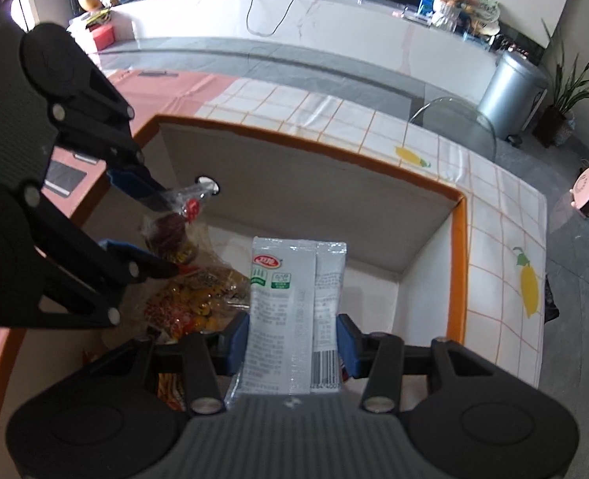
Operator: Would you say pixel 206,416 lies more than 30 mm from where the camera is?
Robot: Yes
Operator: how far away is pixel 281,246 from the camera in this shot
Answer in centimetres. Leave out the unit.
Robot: 16.9
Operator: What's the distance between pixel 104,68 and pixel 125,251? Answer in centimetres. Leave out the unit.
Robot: 196.6
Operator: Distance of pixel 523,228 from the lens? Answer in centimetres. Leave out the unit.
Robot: 30.6
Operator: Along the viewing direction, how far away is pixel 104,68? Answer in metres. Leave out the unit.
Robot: 1.324
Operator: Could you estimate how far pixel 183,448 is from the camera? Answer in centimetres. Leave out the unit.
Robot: 4.0
